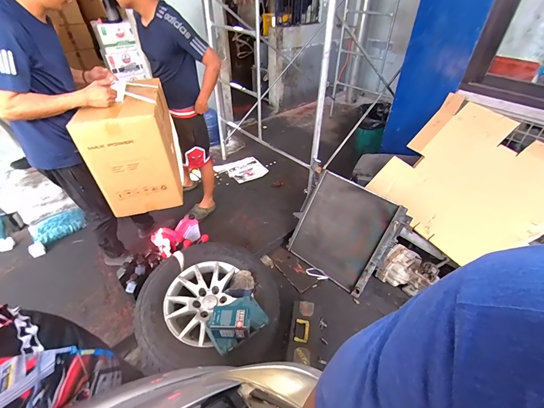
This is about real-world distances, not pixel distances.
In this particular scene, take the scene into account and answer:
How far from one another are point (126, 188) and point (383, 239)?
57.17 inches

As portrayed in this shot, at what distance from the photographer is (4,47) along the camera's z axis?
0.918m

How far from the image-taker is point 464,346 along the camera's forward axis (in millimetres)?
157

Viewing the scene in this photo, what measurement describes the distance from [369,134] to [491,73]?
909mm

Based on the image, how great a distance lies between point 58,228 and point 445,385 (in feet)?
8.209

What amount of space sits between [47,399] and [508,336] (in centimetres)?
66.7

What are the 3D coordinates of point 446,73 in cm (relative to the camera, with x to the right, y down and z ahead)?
(107.8, -81.0, 170.1)

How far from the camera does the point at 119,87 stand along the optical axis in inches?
46.92

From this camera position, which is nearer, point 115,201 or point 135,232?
point 115,201

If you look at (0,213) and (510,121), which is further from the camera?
(0,213)

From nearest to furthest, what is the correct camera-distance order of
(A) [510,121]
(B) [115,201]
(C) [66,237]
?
(B) [115,201]
(A) [510,121]
(C) [66,237]

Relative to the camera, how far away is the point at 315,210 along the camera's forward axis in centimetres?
188.9

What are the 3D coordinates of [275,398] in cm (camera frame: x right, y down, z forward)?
(0.6, 30.4, 43.0)

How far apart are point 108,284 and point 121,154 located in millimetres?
999

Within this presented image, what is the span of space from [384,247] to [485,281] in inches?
64.67

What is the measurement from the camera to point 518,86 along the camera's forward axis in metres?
1.552

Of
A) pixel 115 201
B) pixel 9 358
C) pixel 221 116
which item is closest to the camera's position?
pixel 9 358

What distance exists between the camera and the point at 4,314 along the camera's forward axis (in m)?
0.440

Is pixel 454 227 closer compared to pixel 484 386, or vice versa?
pixel 484 386

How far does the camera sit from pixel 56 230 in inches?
78.99

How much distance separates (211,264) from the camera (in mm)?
1594

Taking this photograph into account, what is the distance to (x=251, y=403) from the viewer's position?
422mm

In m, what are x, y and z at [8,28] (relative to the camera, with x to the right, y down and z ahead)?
(-0.873, -0.581, 0.910)
